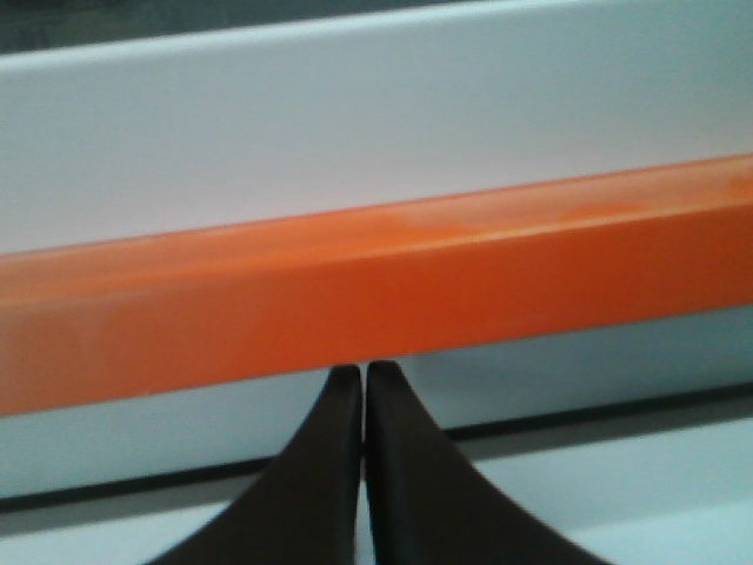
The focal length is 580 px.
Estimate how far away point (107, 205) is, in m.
0.116
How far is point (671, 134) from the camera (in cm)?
12.5
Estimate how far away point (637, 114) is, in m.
0.121
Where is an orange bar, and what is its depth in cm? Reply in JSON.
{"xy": [139, 317], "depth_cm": 10.2}
